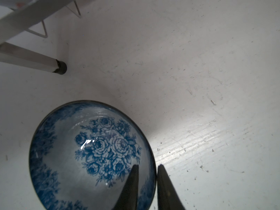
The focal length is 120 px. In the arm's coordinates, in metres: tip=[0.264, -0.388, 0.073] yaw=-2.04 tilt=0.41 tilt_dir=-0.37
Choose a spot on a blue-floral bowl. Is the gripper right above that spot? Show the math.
Blue-floral bowl: at (92, 154)
Spot straight below the gripper: (146, 163)
Offset right in the picture ≈ -0.064 m
Offset up in the picture ≈ -0.009 m, after correcting for the viewing angle (in raw pixels, the point is above the landing spot)
Picture right, in the arm's axes = (cos(yaw), sin(yaw)) = (cos(-2.04), sin(-2.04)) = (-0.452, -0.892)
Picture up, in the arm's axes = (-sin(yaw), cos(yaw)) = (0.892, -0.452)
Move = offset right × picture right + offset up × picture up = -0.064 × (-0.452, -0.892) + (-0.009) × (0.892, -0.452) = (0.021, 0.061) m
New position = tip + move = (0.264, -0.388) + (0.021, 0.061) = (0.285, -0.327) m
Distance to move = √(0.021² + 0.061²) = 0.065 m
Lined up (within 0.02 m)? 0.065 ≥ 0.02, so no
